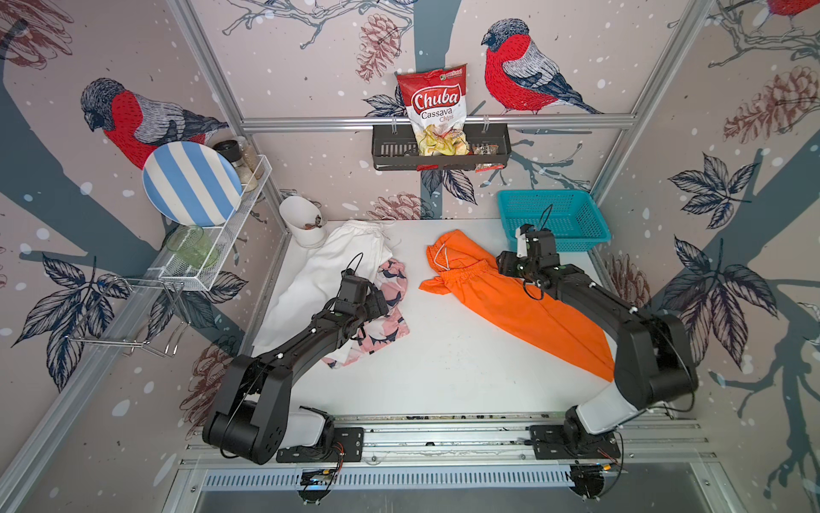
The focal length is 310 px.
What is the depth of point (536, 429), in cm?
76.3
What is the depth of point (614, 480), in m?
0.69
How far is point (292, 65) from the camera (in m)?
0.87
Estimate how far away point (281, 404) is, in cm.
43.8
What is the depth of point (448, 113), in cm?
84.3
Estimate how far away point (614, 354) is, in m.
0.50
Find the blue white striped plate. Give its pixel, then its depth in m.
(191, 183), 0.737 m
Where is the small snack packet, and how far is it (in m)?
(479, 149), 0.924 m
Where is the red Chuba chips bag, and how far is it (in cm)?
(434, 100), 81.0 cm
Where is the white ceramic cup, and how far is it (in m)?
(300, 215), 1.116 m
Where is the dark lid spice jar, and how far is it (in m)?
(232, 149), 0.804 m
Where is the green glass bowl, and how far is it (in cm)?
(190, 243), 70.4 cm
